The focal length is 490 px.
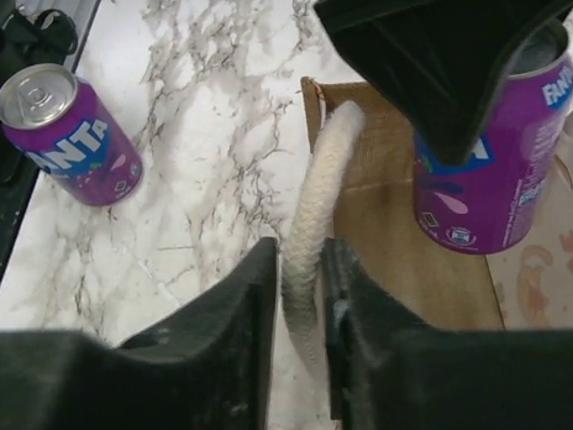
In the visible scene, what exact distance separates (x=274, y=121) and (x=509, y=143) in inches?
11.07

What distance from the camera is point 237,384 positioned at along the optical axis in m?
0.07

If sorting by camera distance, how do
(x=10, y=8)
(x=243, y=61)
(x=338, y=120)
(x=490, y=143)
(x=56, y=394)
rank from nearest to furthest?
(x=56, y=394)
(x=338, y=120)
(x=490, y=143)
(x=10, y=8)
(x=243, y=61)

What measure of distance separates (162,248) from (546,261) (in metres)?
0.28

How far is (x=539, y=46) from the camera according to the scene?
7.03 inches

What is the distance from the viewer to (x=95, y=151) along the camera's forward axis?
358 mm

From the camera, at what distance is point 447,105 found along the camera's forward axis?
16.4 cm

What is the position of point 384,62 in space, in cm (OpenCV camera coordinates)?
(3.4, -5.2, 16.2)

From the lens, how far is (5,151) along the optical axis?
17.73 inches

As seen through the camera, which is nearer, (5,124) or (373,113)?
(373,113)

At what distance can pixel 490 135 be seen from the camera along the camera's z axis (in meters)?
0.18

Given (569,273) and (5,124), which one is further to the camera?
(5,124)

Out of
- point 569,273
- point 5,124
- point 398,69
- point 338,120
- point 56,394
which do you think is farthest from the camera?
point 5,124

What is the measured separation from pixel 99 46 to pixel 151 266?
0.830 ft

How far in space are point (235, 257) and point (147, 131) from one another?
152 mm

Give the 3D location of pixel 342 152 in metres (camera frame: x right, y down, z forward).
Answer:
(0.015, -0.017, 0.130)

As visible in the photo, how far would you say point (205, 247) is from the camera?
0.40 meters

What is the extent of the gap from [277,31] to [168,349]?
0.46 m

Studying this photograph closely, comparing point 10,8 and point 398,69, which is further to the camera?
point 10,8

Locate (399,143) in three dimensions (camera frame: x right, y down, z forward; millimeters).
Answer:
(82, -52, 348)

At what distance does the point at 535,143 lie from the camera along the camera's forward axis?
186 mm

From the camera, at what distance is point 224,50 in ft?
1.58

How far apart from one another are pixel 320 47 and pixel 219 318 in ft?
1.41
